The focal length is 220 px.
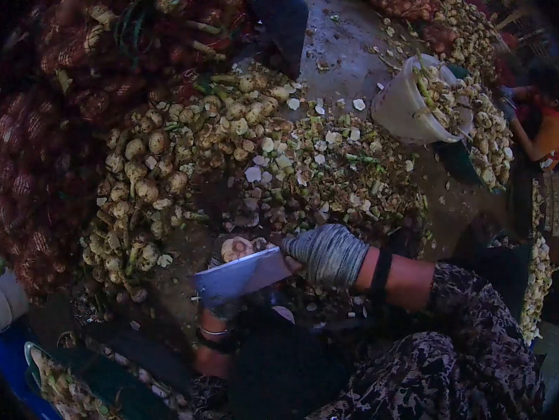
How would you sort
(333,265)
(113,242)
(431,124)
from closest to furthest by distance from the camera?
(333,265), (431,124), (113,242)

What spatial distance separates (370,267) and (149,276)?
1.937 feet

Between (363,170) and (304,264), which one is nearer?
(304,264)

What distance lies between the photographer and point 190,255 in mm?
558

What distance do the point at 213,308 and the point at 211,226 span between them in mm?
315

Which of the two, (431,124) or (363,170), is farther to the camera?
(363,170)

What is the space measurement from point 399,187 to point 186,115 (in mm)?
631

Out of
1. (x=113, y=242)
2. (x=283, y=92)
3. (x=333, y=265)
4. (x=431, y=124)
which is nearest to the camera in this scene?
(x=333, y=265)

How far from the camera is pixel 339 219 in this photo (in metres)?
0.551

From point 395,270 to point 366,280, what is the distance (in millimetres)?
44

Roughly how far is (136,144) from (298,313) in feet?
2.092

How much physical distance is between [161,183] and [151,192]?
0.192 ft

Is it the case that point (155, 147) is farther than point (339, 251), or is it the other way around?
point (155, 147)

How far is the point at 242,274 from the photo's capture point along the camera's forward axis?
0.278 meters

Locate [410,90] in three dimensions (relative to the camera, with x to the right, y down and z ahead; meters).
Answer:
(0.314, -0.291, 0.389)

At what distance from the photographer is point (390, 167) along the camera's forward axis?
1.944 ft

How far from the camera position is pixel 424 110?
15.02 inches

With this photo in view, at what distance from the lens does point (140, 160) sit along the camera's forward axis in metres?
0.421

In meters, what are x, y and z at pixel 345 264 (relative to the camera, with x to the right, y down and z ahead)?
(0.092, 0.075, 0.282)

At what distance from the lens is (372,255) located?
0.936 ft

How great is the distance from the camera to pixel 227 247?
29.8cm

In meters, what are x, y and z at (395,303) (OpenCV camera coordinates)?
(0.168, 0.135, 0.257)

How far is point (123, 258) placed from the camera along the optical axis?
463mm
